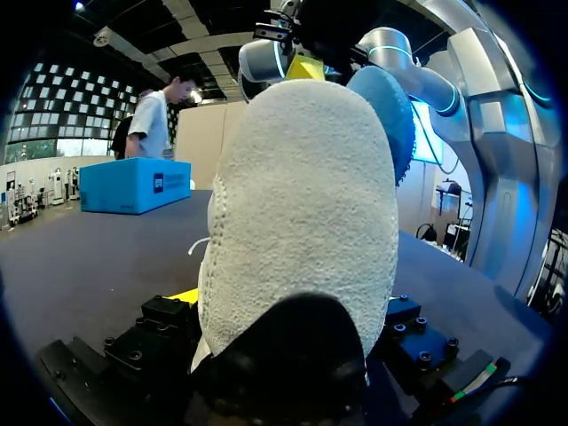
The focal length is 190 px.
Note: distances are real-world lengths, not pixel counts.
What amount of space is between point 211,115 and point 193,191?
6.233 feet

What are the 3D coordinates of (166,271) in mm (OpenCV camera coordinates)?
(-122, 56, 164)

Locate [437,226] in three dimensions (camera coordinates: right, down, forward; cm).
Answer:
(234.8, 14.4, 213.4)

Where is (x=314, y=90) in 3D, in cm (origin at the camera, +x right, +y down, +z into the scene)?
(1.1, -4.1, 5.1)

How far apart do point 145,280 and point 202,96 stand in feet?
20.644

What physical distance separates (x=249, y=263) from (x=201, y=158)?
105.65 inches

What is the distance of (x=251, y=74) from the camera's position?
121 millimetres

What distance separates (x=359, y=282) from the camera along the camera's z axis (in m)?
0.049

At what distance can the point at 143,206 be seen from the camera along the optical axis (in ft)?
1.239

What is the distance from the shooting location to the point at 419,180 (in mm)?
2078

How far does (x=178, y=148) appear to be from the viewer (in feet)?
7.585

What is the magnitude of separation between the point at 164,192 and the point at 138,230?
26.5cm

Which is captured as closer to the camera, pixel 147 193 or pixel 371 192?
pixel 371 192

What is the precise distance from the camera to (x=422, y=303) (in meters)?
0.126

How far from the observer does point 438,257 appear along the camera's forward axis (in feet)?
0.744

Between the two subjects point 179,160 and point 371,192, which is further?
point 179,160

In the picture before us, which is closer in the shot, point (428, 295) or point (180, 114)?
point (428, 295)

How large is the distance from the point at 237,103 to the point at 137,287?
2.615 metres

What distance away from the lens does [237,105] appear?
214.6 centimetres

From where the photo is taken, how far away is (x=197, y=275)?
0.168 m

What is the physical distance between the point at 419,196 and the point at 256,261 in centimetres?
285.5

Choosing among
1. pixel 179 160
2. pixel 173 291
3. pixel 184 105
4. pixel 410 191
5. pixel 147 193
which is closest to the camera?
pixel 173 291

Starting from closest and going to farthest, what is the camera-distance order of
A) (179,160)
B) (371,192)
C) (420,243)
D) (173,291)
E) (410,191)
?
(371,192)
(173,291)
(420,243)
(410,191)
(179,160)
